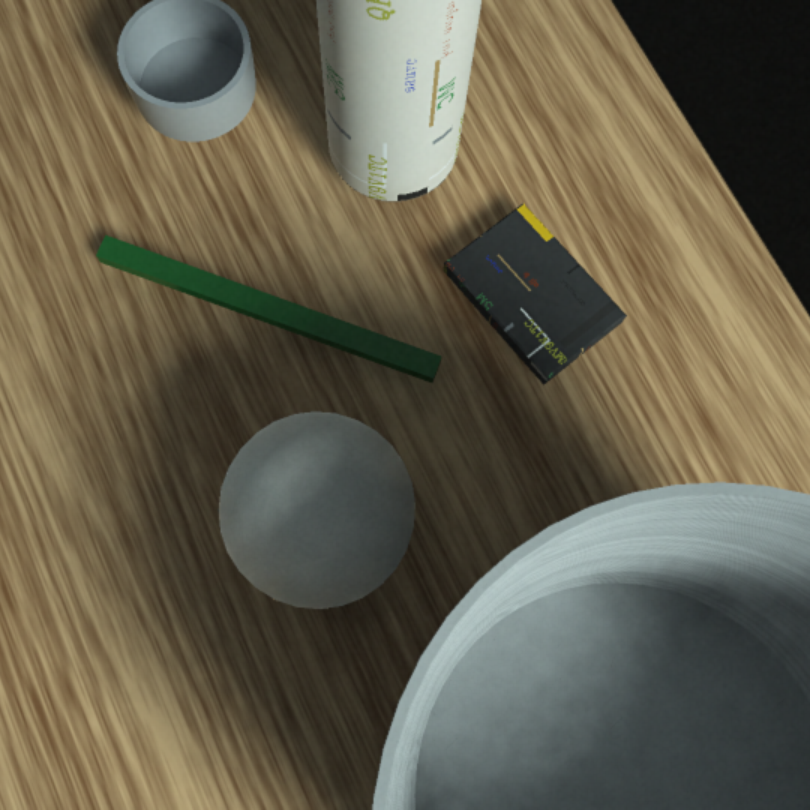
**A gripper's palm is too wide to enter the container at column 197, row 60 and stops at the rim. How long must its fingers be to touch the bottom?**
2.5 centimetres

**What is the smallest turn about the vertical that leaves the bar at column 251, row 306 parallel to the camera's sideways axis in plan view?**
20°

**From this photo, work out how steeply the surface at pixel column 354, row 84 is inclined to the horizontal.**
90°

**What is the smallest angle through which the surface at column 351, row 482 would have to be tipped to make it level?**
23°

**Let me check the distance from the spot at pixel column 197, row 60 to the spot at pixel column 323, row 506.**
21.8 centimetres

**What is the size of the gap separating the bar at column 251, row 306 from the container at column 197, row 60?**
5.1 centimetres

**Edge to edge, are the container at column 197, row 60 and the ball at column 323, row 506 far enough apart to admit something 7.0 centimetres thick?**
yep

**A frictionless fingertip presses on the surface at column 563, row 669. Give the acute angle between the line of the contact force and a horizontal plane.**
90°

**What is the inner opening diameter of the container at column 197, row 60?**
4.7 centimetres

